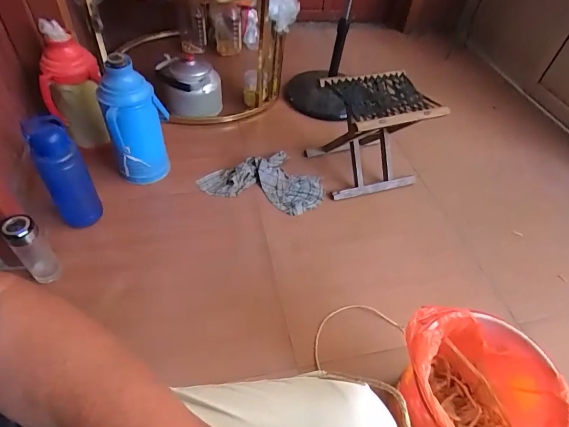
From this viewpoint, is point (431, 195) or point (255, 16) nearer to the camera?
point (431, 195)

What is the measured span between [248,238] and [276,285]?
6.66 inches

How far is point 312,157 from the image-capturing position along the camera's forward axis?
51.79 inches

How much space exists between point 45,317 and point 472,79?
190.7 centimetres

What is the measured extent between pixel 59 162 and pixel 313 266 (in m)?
0.697

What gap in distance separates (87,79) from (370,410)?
41.13 inches

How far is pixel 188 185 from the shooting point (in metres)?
1.171

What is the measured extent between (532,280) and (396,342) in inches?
19.02

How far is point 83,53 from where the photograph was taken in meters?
0.987

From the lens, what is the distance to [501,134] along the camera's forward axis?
1.556 m

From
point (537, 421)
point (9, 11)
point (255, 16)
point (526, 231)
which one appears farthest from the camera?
point (255, 16)

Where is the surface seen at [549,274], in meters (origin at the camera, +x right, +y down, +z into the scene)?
(0.778, 0.181, 1.080)

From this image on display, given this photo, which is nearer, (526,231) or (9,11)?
(9,11)

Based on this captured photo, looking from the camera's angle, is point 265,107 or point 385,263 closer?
point 385,263

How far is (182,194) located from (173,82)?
0.410 meters

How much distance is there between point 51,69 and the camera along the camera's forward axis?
956 mm

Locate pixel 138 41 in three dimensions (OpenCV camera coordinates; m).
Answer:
(-0.655, -0.773, 1.653)

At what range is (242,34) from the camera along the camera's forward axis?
190.0 cm

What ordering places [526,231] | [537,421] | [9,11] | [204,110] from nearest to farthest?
[537,421], [9,11], [526,231], [204,110]

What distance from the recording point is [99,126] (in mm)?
1089

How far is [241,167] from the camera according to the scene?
3.871ft

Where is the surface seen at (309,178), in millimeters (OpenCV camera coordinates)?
(84, -118, 1235)

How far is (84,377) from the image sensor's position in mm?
258
